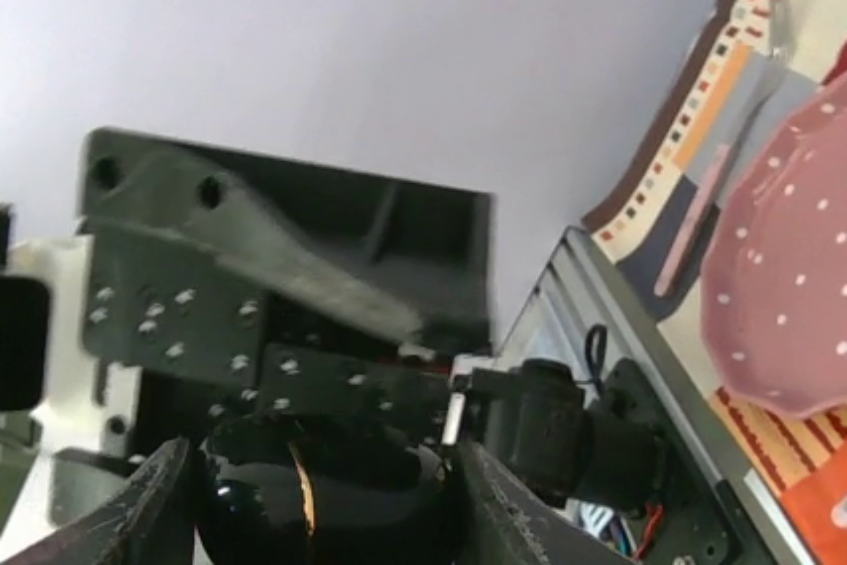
Query: I need to line up with the pink dotted plate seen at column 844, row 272. How far sideways?
Result: right 268 mm
Query: How far must the jaws travel forward to reach the level of the pink dotted plate?
Result: ~218 mm
